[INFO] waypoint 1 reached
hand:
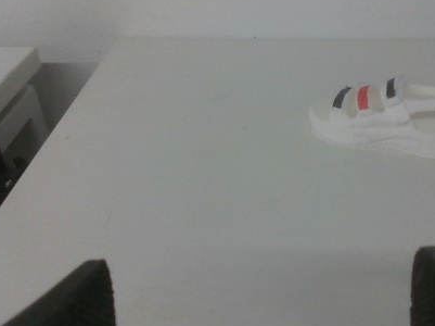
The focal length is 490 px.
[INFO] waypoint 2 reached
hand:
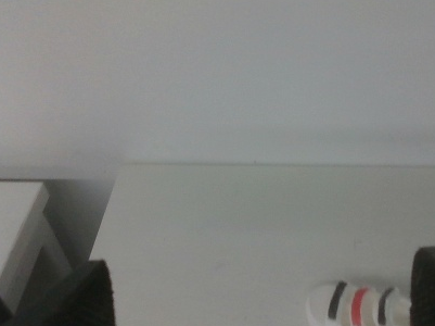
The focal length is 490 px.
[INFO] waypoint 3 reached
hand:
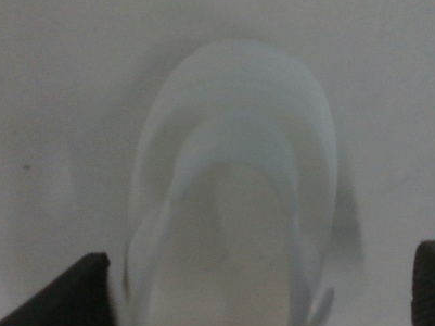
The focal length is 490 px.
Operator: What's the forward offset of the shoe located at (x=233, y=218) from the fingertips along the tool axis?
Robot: Around 0.020 m to go.
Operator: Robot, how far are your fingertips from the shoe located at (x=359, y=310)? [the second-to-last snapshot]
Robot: 0.365 m in a straight line.
